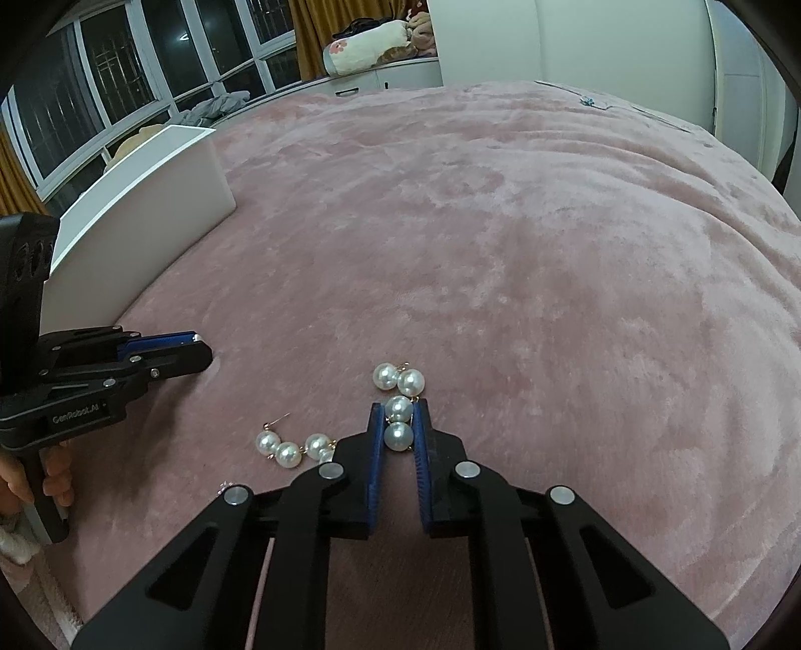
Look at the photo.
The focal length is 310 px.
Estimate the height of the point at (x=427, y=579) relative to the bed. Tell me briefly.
Measured up from the bed, the point at (x=427, y=579) is at 0.000m.
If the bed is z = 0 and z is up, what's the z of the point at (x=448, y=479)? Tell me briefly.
Measured up from the bed, the point at (x=448, y=479) is at 0.030m.
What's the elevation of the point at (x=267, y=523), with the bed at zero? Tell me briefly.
The point at (x=267, y=523) is 0.047m above the bed.
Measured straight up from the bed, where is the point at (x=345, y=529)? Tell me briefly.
Relative to the bed, the height of the point at (x=345, y=529) is 0.043m.
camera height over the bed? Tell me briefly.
The lens's height over the bed is 0.119m.
